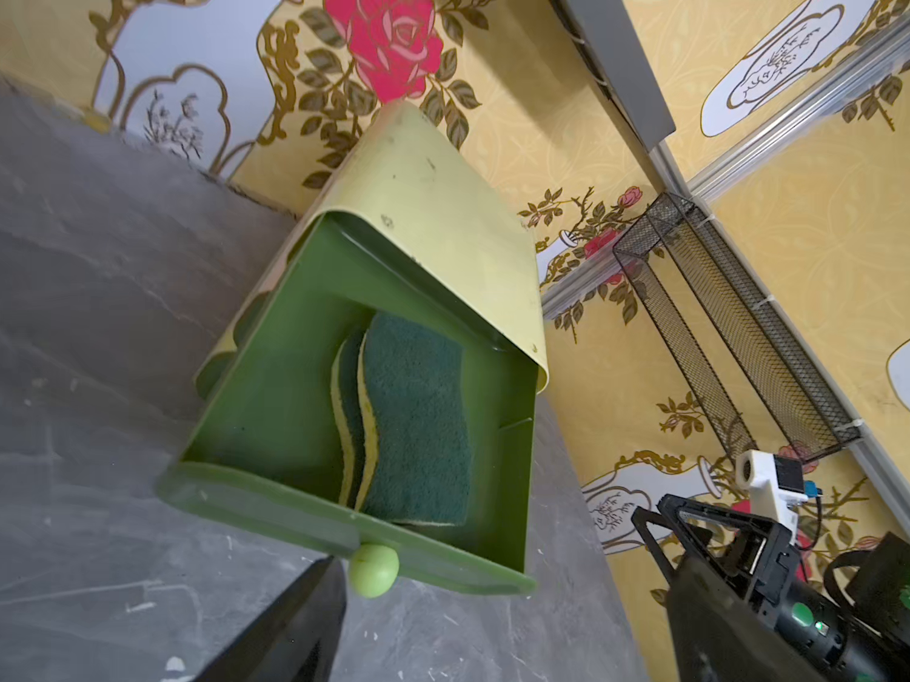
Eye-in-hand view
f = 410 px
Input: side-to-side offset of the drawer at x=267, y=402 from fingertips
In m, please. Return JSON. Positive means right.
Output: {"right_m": -0.124}
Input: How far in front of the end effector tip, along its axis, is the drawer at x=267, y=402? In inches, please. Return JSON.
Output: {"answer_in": 4.7}
